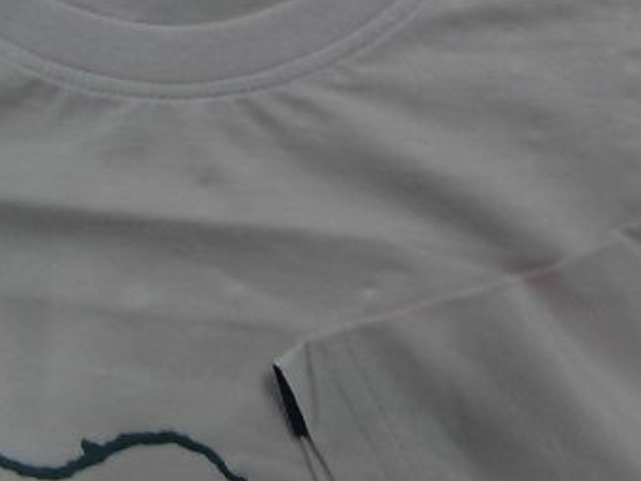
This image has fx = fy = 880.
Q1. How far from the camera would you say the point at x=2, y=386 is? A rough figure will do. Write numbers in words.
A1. two hundred twenty millimetres

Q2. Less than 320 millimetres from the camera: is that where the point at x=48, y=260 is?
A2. yep

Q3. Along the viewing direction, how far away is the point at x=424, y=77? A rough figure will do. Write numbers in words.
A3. two hundred twenty-five millimetres

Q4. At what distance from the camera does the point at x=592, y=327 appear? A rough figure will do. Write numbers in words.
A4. two hundred eighteen millimetres

